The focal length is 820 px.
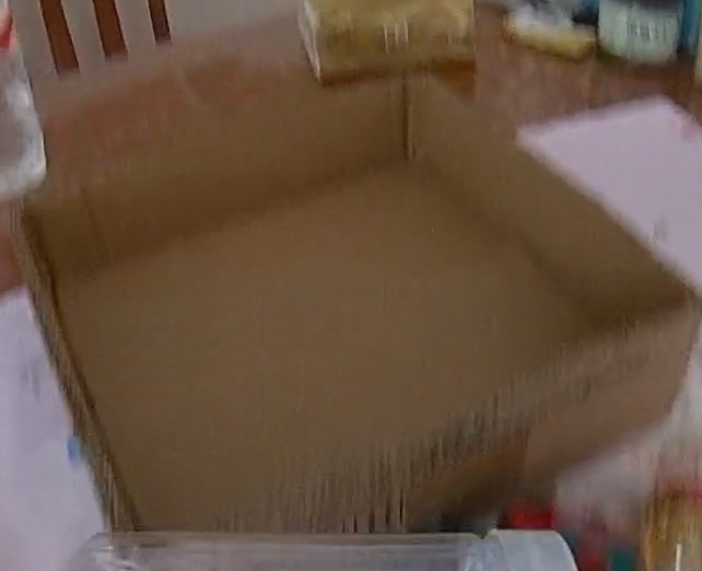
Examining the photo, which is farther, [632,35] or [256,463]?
[632,35]

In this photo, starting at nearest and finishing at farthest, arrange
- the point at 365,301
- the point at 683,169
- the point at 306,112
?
1. the point at 365,301
2. the point at 306,112
3. the point at 683,169

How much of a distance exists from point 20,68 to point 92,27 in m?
0.800

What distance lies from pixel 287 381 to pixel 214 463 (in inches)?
2.18

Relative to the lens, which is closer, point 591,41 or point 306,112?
point 306,112

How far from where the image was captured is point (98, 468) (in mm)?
265

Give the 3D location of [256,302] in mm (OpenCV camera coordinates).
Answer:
(-49, 8, 421)

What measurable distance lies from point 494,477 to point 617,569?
0.206ft

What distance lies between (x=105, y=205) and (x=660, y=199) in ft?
1.119

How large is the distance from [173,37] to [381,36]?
854 mm

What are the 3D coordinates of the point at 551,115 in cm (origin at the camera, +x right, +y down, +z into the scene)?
(14.8, -13.0, 59.0)

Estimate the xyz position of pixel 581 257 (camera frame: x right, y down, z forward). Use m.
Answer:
(0.114, -0.016, 0.395)

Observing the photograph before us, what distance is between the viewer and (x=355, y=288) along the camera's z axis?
1.398 feet

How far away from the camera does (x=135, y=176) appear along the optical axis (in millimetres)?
433

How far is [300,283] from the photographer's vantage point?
430 millimetres

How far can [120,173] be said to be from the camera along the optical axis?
427 millimetres

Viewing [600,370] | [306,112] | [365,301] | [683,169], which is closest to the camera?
[600,370]

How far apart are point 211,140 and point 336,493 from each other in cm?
24.6

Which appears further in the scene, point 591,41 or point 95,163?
point 591,41

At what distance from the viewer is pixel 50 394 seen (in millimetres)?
395

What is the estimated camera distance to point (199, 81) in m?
0.651

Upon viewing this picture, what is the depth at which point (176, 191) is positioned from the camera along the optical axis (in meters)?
0.452

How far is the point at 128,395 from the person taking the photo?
1.224 ft
